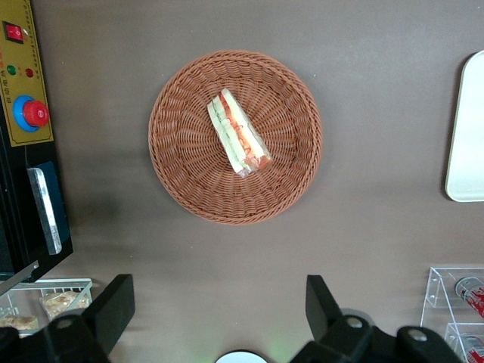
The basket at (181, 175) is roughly 29.2 centimetres across.
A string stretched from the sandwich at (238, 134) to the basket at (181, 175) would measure 16.0 centimetres.
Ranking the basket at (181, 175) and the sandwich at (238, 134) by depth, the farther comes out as the basket.
